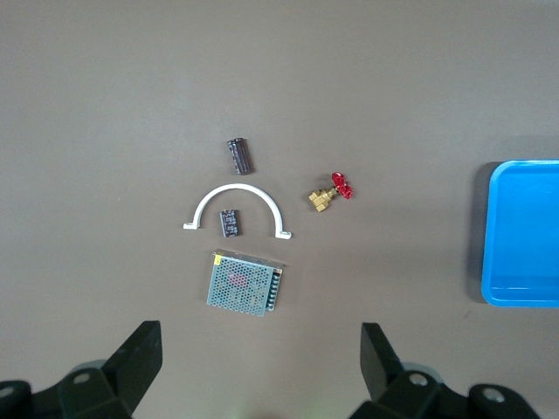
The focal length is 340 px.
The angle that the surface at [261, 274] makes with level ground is 4 degrees.
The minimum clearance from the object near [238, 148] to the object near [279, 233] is 1.9 centimetres.
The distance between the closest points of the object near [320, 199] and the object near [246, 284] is 12.0 centimetres.
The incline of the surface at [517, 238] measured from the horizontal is 0 degrees.
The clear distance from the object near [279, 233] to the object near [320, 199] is 5.8 centimetres.
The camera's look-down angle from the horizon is 82 degrees.
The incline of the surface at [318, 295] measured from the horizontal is 0 degrees.
